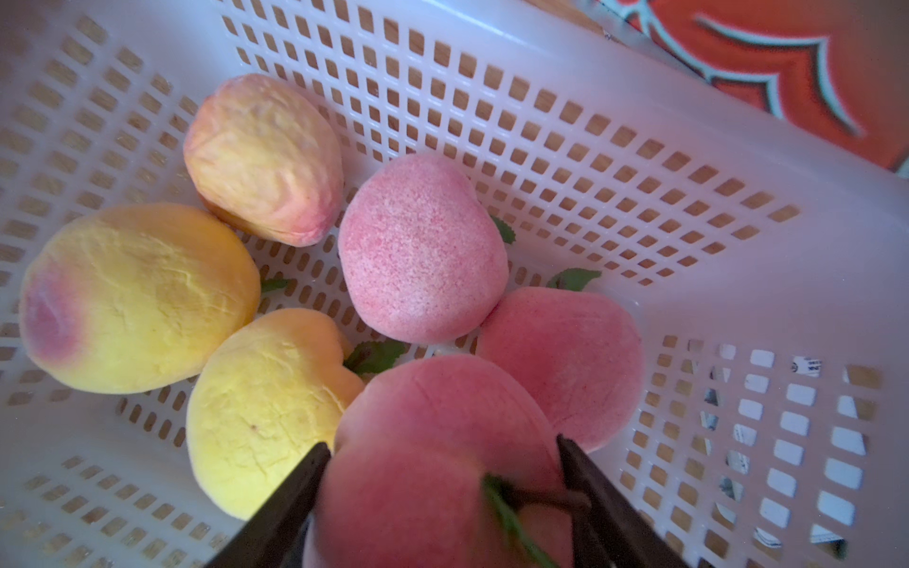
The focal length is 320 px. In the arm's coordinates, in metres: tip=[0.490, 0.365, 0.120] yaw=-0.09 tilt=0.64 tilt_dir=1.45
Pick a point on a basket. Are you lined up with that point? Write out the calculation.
Basket: at (614, 162)
Going straight down, the gripper lands at: (446, 458)
Offset right in the picture ≈ 0.068 m
Offset up in the picture ≈ 0.097 m
Picture right, in the arm's axes = (cos(yaw), sin(yaw)) = (cos(-0.09), sin(-0.09)) = (0.996, -0.090)
Picture up, in the arm's axes = (-sin(yaw), cos(yaw)) = (0.090, 0.996)
Move = offset right * picture right + offset up * picture up = 0.068 * (0.996, -0.090) + 0.097 * (0.090, 0.996) = (0.076, 0.090) m
New position = tip + move = (0.490, 0.365) + (0.076, 0.090) = (0.566, 0.455) m
Length of the move = sqrt(0.076^2 + 0.090^2) = 0.118 m
Lined up (within 0.02 m)? 0.118 >= 0.02, so no
